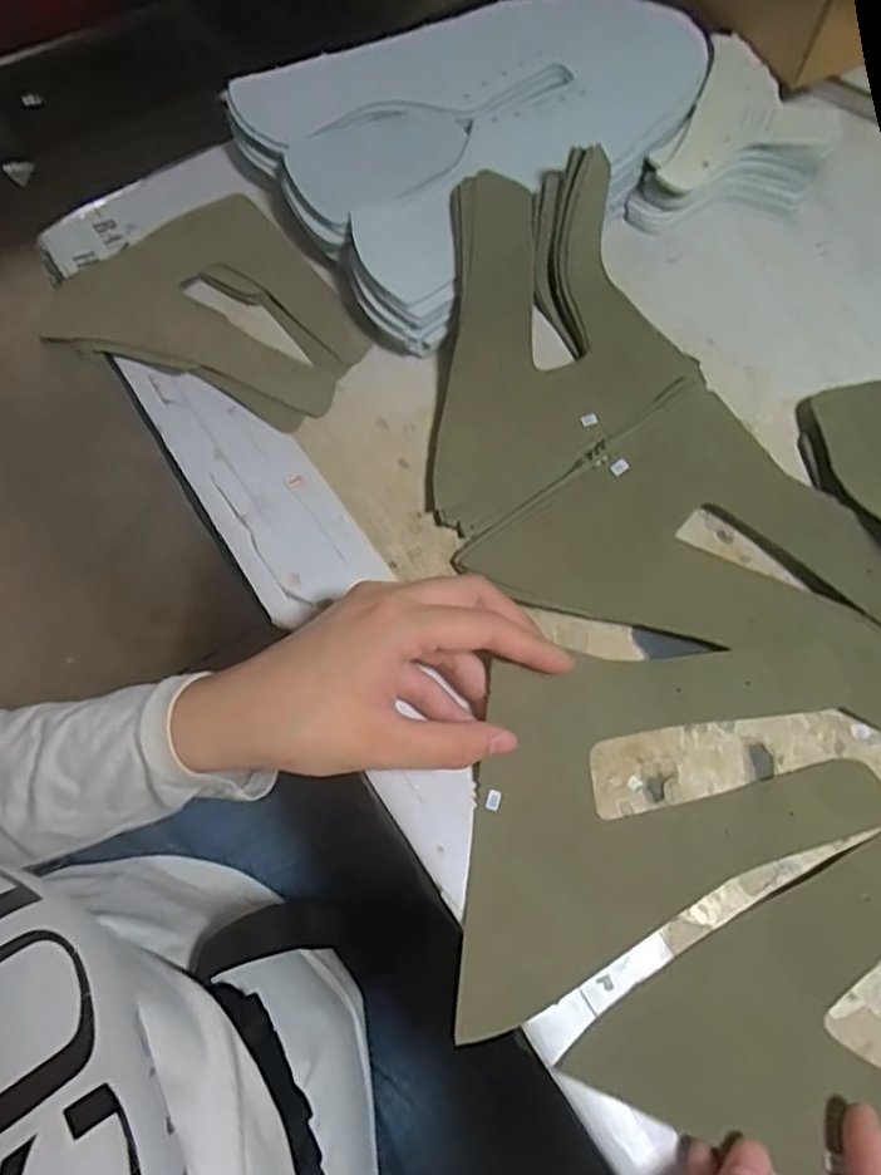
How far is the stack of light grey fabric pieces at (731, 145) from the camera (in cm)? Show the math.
Edge pixels: (740, 37), (637, 230)
Real size ≈ 12.7 cm
Size in pixels = √((740 − 637)² + (230 − 37)²) = 219 px
Focal length ≈ 730 px
Depth = focal length × real size / size in pixels = 730 × 12.7 / 219 = 42.3 cm
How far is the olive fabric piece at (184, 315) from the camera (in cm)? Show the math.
Edge pixels: (59, 284), (336, 390)
Real size ≈ 16.6 cm
Size in pixels = √((336 − 59)² + (390 − 284)²) = 297 px
Depth = focal length × real size / size in pixels = 730 × 16.6 / 297 = 40.8 cm
